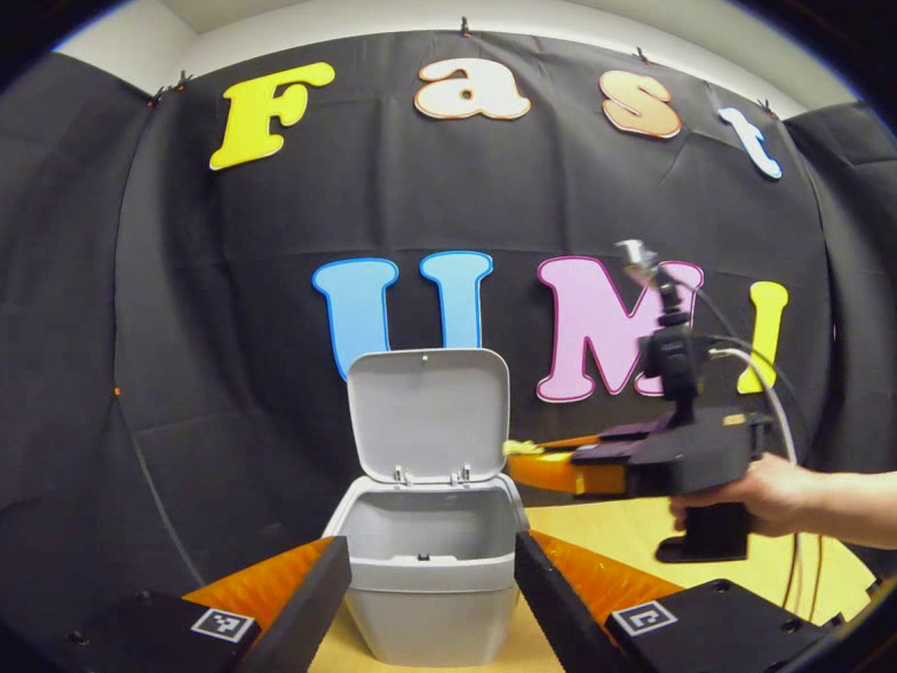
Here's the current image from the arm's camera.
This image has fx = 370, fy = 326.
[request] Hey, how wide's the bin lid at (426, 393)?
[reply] The breadth of the bin lid at (426, 393) is about 201 millimetres.
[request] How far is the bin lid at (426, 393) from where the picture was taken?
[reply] Relative to the camera, the bin lid at (426, 393) sits at a depth of 443 millimetres.
